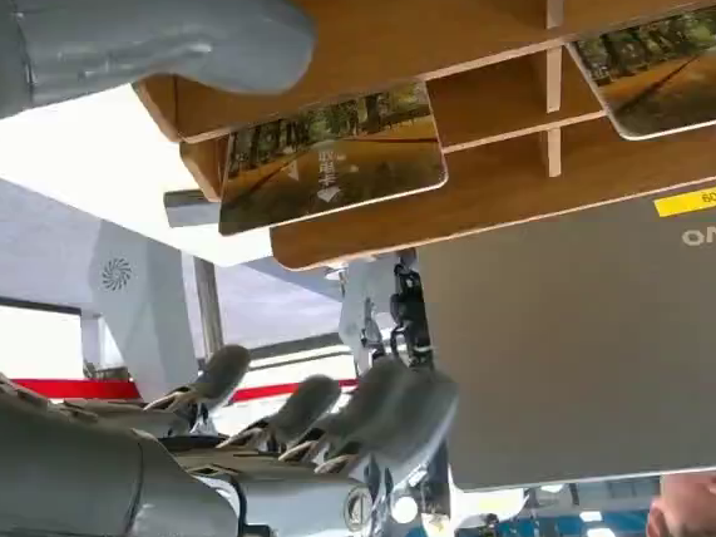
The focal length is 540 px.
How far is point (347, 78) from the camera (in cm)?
14.3
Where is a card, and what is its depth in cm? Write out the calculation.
Location: (342, 156)
Edge pixels: (224, 184), (436, 132)
Size in pixels = sqrt((436 - 224)^2 + (184 - 132)^2) = 218 px
Physical size: about 5.4 cm
Distance = focal length * physical size / size in pixels = 540 * 5.4 / 218 = 13.4 cm
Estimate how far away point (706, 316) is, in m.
0.283
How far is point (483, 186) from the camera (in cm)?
17.9
